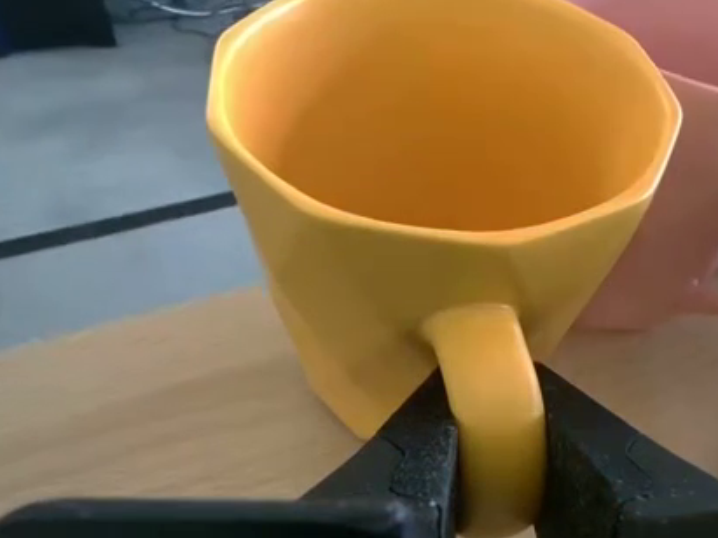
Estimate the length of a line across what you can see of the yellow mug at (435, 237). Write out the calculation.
Real size ≈ 6.8 cm
Edge pixels: (221, 158), (589, 295)
Size in the image = √((589 − 221)² + (295 − 158)²) = 393 px
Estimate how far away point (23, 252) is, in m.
1.419
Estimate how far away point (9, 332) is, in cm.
126.1
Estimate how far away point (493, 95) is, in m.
0.141
